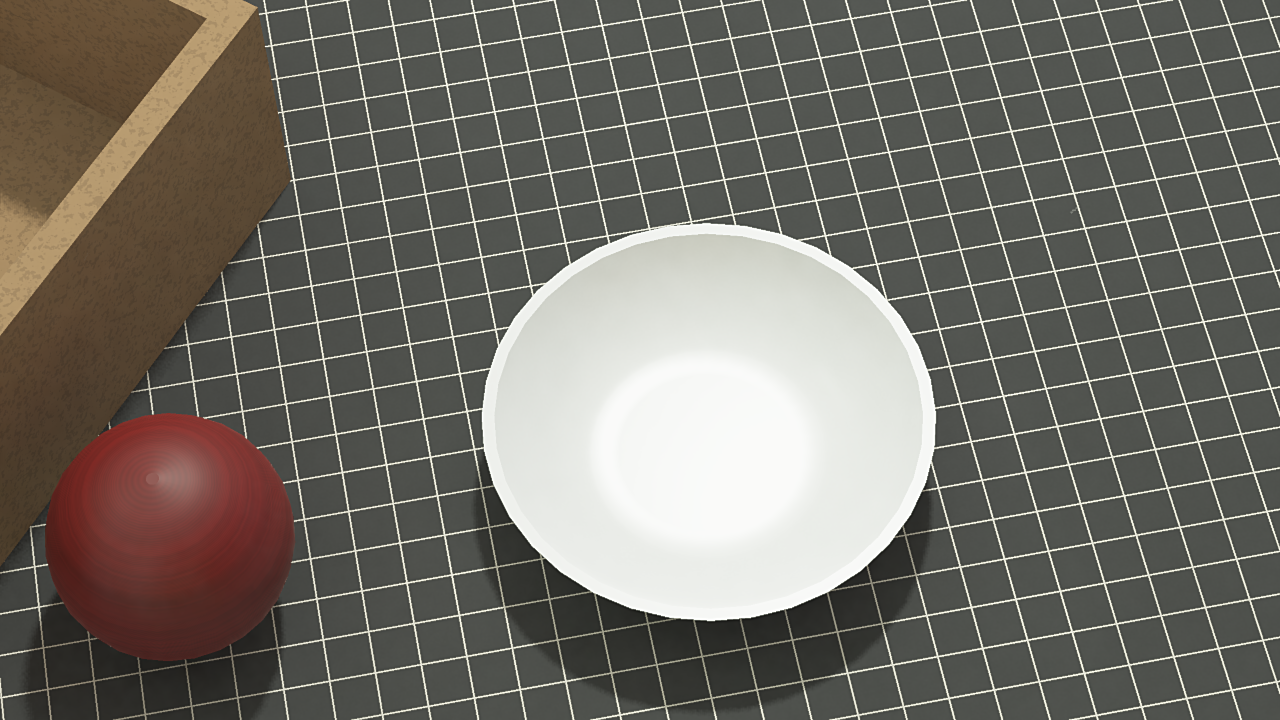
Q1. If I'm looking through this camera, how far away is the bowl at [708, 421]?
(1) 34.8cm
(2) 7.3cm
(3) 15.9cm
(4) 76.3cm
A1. (4)

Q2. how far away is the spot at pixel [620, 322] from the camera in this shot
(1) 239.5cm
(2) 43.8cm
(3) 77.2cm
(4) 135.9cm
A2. (3)

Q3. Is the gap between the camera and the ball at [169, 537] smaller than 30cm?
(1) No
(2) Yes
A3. (1)

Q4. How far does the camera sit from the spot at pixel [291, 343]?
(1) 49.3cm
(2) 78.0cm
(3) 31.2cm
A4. (2)

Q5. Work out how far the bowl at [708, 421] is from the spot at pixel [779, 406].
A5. 1.8cm

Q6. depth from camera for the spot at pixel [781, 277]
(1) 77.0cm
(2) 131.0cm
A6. (1)

